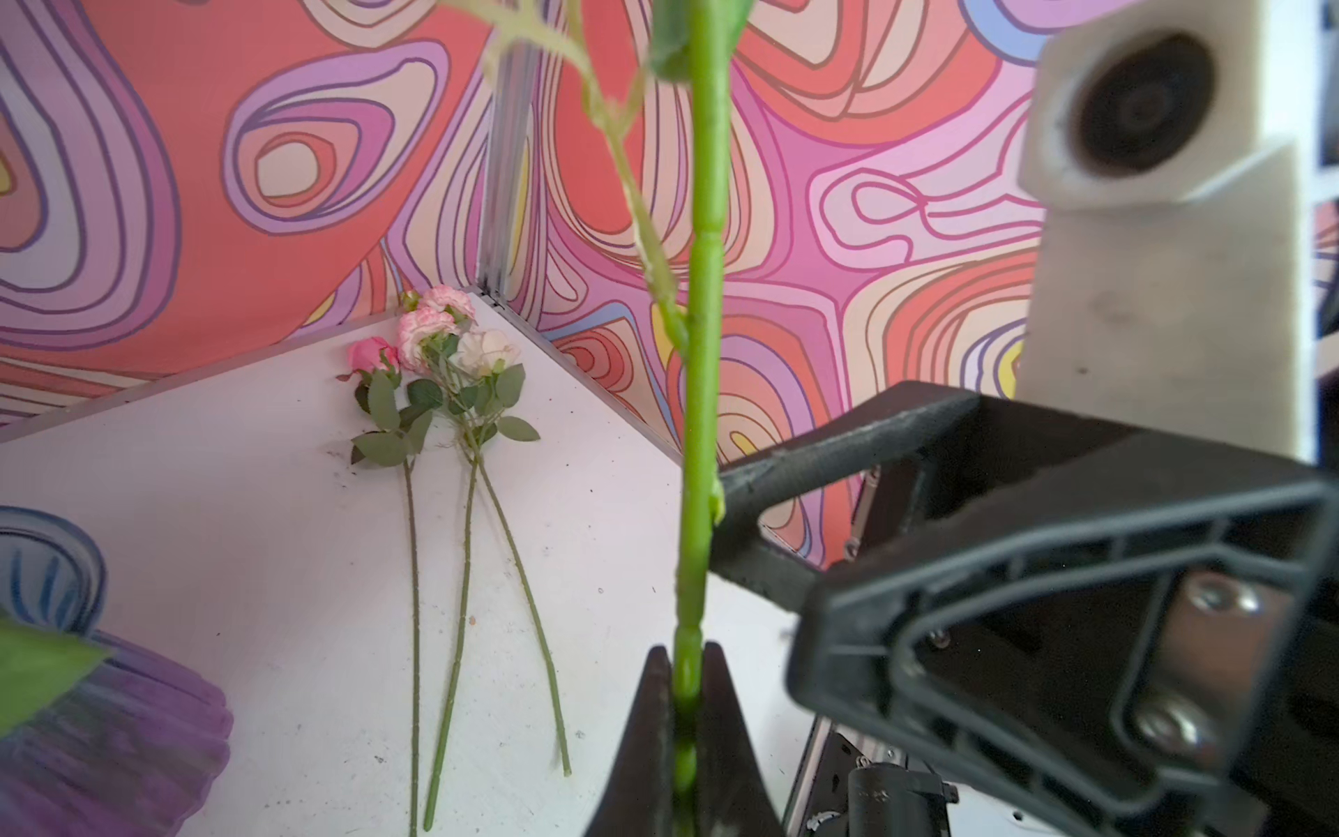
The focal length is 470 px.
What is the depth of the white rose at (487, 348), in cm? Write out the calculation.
Actual span ≈ 7.4 cm
Opposite edges: (453, 363), (508, 340)
Span in the image = sqrt((508 - 453)^2 + (363 - 340)^2) = 60 px
Distance from the camera = focal length * actual span / span in the image = 470 * 7.4 / 60 = 58.0 cm
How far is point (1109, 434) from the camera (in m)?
0.094
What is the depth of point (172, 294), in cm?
47.0
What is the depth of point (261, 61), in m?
0.429
